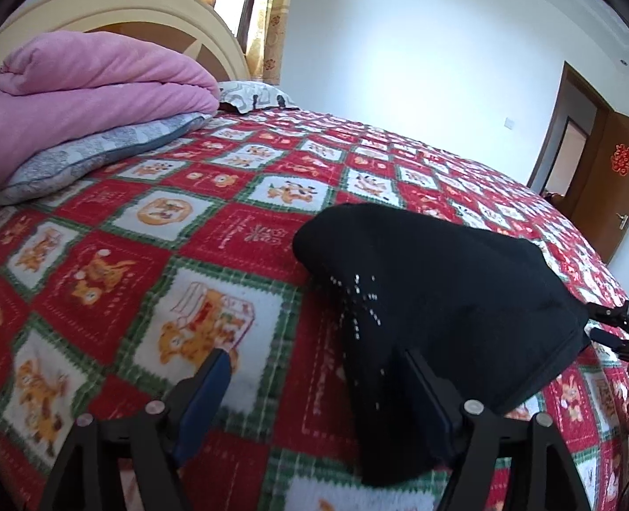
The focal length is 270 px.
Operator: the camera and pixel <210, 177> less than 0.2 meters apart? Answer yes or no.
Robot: no
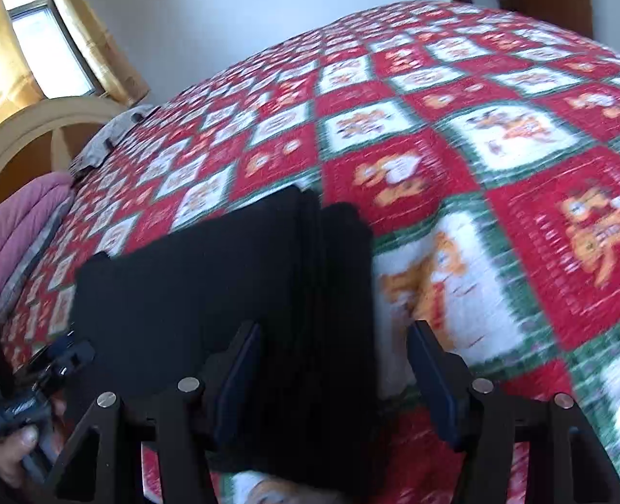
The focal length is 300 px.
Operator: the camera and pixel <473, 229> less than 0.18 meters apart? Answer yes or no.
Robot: yes
